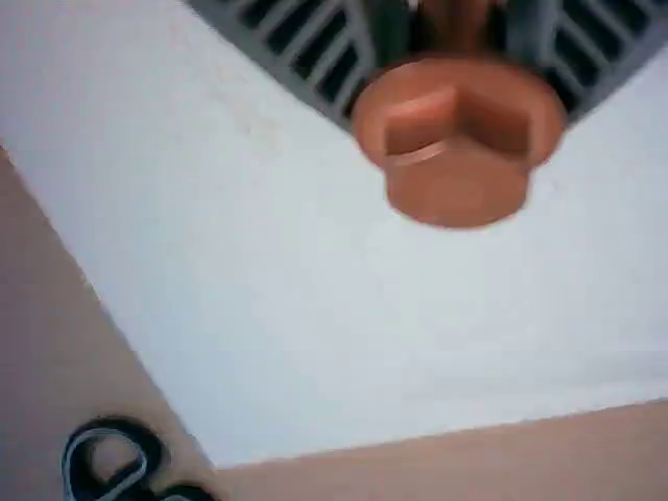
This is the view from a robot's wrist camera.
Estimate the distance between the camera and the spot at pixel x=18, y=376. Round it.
21 centimeters

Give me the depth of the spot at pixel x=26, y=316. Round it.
22 centimeters

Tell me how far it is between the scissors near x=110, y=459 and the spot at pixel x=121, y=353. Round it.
5 centimeters

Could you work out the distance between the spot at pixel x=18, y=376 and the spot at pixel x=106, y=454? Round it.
5 centimeters

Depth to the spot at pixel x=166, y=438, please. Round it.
22 centimeters

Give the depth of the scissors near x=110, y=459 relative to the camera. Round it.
21 centimeters

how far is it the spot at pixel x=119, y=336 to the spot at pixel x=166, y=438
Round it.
5 centimeters

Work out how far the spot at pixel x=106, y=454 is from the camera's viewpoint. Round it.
21 centimeters

